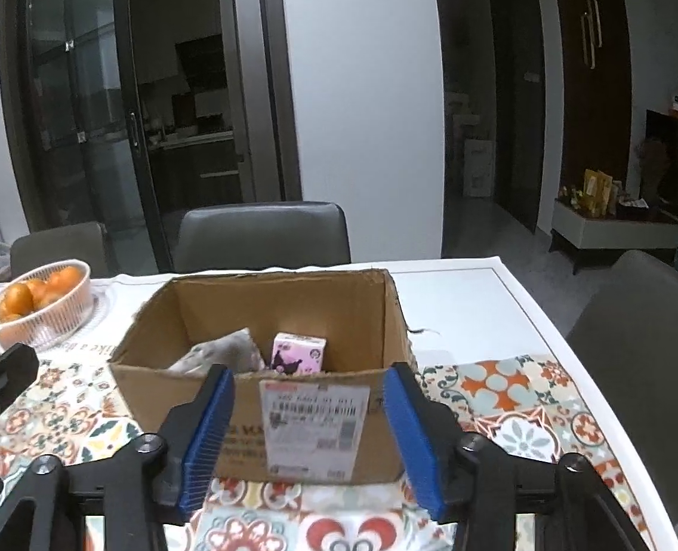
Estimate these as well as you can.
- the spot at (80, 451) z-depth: 31.5 centimeters
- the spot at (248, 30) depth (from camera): 128.1 centimeters
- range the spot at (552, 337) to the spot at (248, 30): 155.0 centimeters
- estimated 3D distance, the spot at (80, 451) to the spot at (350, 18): 146.9 centimeters
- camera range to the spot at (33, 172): 144.1 centimeters
